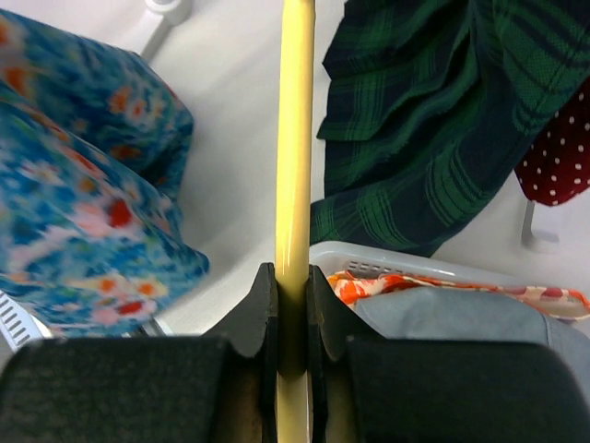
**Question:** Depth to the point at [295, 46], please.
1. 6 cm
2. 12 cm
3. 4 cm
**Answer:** 2. 12 cm

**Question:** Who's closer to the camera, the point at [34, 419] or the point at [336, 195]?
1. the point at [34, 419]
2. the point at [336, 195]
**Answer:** 1. the point at [34, 419]

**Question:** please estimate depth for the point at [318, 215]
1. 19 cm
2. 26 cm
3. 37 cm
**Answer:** 3. 37 cm

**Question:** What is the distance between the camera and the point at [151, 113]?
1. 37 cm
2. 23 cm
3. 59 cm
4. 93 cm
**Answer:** 1. 37 cm

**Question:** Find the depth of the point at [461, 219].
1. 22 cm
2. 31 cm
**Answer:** 1. 22 cm

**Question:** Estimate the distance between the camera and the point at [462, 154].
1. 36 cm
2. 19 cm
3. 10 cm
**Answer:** 2. 19 cm

